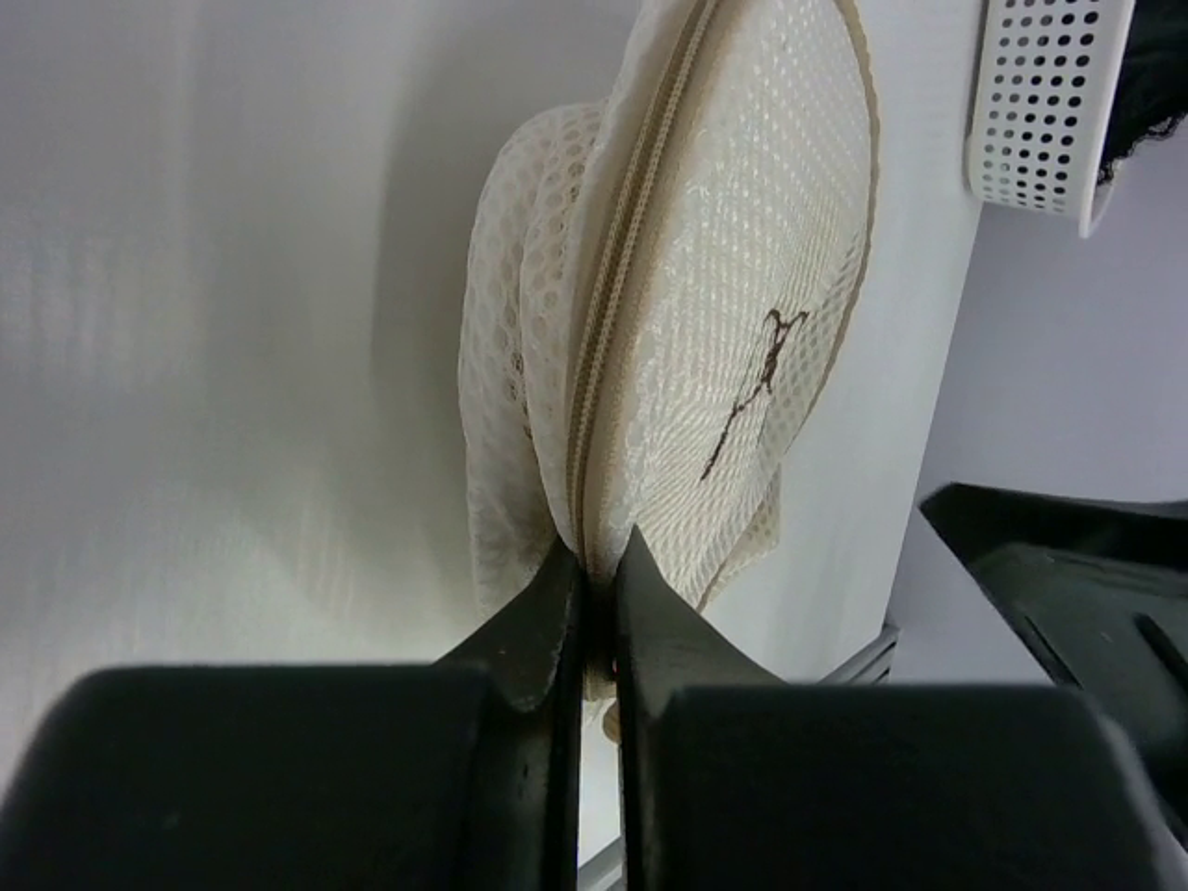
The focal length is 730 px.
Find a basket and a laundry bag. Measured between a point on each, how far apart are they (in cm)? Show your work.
Basket: pixel (1049, 51), depth ≈ 45.8 cm
Laundry bag: pixel (671, 242), depth ≈ 11.0 cm
Offset in the image plane ≈ 35.3 cm
Depth offset = 45.8 − 11.0 = 34.8 cm
Total distance = √(offset in the image plane² + depth offset²) = √(35.3² + 34.8²) = 49.6 cm
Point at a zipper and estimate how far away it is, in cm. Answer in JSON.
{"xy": [617, 255], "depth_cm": 10.4}
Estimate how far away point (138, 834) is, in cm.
3.0
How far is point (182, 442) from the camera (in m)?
0.133
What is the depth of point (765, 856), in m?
0.029
